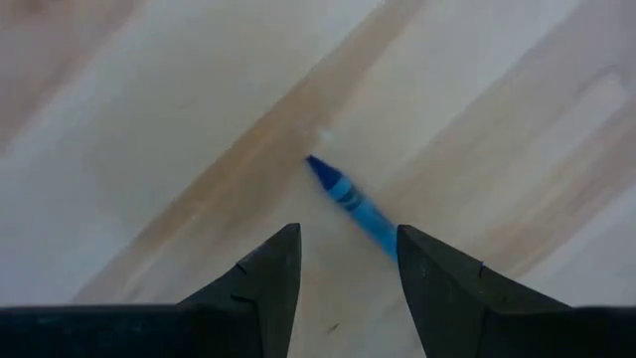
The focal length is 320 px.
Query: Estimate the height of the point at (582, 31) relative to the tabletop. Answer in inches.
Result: 0.0 inches
